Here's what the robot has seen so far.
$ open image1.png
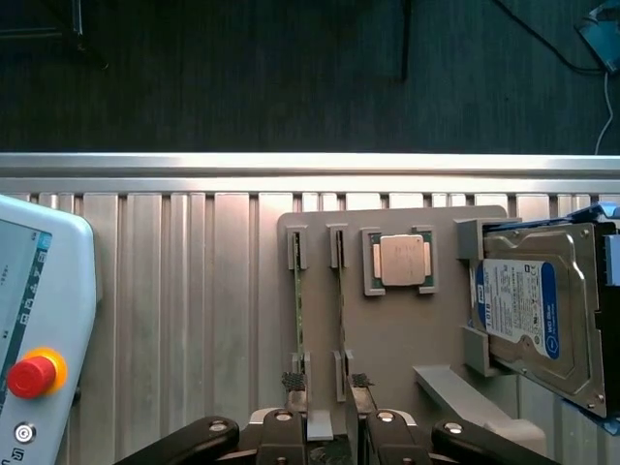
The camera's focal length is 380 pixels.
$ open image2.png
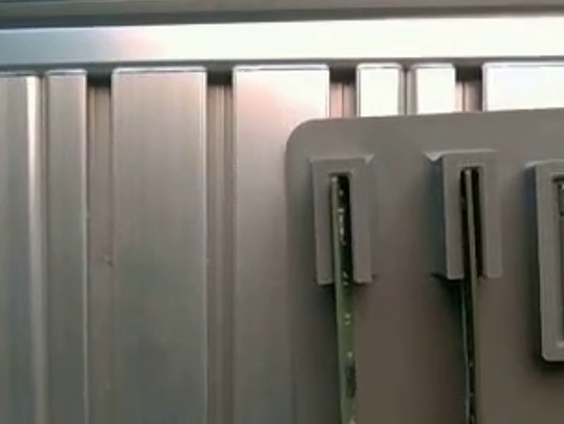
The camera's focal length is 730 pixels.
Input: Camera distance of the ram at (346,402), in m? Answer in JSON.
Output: {"result_m": 0.207}
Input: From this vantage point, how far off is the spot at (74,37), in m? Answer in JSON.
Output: {"result_m": 0.244}
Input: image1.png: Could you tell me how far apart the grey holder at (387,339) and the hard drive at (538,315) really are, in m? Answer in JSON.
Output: {"result_m": 0.129}
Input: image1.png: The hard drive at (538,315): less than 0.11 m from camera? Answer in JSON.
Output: {"result": false}
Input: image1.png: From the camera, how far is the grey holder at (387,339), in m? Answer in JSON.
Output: {"result_m": 0.338}
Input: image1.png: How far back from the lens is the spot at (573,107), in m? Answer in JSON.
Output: {"result_m": 1.280}
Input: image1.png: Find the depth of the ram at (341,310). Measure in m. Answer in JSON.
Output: {"result_m": 0.332}
